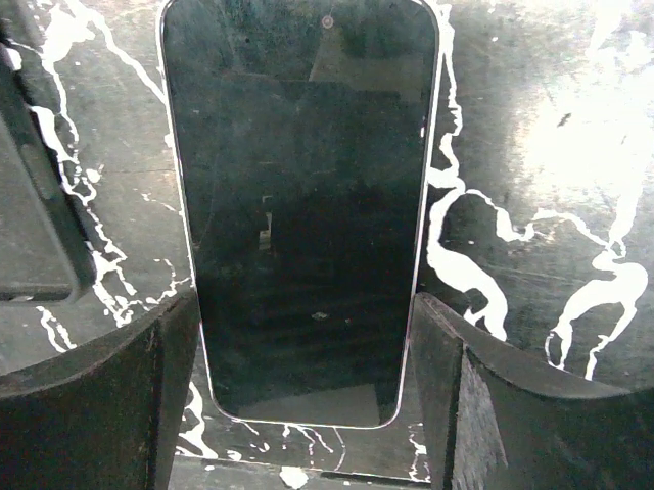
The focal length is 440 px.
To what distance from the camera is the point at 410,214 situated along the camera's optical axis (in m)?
0.129

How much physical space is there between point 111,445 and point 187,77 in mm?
89

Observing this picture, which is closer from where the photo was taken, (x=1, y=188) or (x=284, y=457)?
(x=1, y=188)

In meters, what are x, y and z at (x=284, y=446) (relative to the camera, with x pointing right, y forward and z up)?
(-0.019, 0.201, -0.092)

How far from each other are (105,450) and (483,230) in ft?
0.370

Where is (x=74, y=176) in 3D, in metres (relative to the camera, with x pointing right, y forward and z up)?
(-0.091, 0.158, 0.025)

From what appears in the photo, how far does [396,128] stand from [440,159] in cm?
1.9

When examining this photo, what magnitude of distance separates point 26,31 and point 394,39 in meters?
0.115

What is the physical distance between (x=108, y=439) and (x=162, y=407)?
27 millimetres

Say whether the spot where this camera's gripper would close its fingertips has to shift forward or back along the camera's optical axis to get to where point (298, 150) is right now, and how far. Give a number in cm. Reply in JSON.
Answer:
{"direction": "back", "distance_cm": 2.6}

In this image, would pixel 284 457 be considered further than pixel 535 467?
Yes

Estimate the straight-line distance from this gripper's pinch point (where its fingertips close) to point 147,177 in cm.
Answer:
6.9

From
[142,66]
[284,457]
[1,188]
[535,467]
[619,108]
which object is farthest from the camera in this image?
[284,457]

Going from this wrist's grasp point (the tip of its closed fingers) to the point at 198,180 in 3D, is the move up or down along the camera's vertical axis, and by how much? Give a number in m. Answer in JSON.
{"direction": "up", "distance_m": 0.038}

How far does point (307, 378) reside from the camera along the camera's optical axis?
15.8 centimetres

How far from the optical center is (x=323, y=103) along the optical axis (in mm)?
117

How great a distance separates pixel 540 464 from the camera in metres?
0.062

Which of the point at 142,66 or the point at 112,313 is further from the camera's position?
the point at 112,313

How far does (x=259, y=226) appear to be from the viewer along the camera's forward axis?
135mm

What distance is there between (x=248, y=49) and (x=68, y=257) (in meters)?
0.112

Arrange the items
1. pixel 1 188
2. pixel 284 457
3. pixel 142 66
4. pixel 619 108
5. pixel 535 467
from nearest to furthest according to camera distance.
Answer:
pixel 535 467
pixel 619 108
pixel 142 66
pixel 1 188
pixel 284 457

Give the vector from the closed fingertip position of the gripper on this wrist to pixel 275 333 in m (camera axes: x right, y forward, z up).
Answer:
(-0.010, 0.002, -0.011)

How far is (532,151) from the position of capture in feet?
0.402

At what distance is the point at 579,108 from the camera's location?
0.379ft

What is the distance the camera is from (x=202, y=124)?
0.122 m

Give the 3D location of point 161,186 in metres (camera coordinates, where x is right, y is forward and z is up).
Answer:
(-0.057, 0.152, 0.020)

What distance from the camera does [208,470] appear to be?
0.223m
